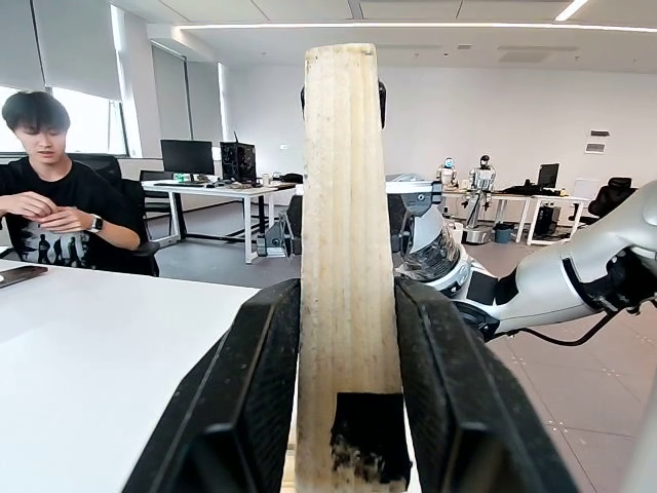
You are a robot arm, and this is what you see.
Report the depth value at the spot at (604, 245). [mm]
roughly 263 millimeters
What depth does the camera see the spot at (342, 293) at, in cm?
roughly 8.9 centimeters
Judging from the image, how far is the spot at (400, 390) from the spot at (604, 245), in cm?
roughly 28.3 centimeters
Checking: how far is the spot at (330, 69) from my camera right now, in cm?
roughly 11.3 centimeters
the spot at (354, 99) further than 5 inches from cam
no
